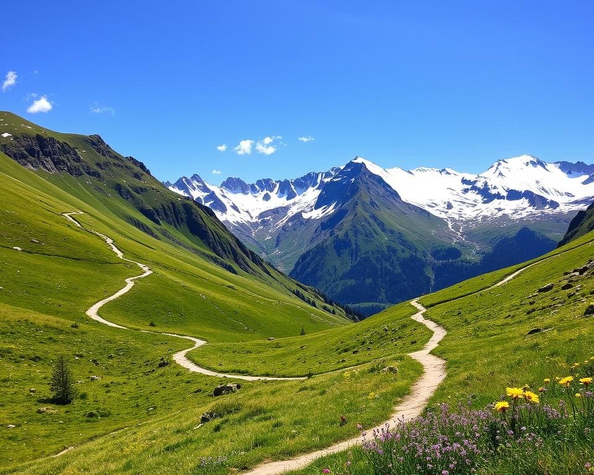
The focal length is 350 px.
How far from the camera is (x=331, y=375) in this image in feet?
93.8

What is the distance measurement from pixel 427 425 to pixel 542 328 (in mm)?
20937

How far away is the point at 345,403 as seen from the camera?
60.6 ft

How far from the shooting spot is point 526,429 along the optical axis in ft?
26.7

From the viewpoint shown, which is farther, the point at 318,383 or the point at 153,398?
the point at 153,398

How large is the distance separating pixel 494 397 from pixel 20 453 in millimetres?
31961

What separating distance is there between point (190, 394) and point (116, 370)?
19.3 meters

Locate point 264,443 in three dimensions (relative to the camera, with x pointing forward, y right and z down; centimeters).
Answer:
(1488, -138, 874)

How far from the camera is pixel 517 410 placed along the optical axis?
27.7 feet

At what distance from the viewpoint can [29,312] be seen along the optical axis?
200ft

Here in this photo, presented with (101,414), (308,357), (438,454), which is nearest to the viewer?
(438,454)

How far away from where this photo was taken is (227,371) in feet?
160

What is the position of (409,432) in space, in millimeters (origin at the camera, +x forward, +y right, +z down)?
(9484, 3049, 5271)

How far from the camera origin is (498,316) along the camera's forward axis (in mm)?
41219

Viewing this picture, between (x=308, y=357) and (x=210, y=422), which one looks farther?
(x=308, y=357)

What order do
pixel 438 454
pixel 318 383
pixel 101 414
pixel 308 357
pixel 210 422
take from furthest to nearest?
pixel 308 357 > pixel 101 414 > pixel 318 383 > pixel 210 422 > pixel 438 454

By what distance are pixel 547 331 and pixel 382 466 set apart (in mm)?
21320

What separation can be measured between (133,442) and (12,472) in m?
8.13

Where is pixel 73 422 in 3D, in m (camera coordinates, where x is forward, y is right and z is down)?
(32.56, -20.74, 17.18)

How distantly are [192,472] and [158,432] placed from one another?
38.9 feet

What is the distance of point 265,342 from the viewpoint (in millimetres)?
77188

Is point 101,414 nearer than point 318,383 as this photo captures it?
No

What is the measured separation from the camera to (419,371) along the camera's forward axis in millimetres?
23344
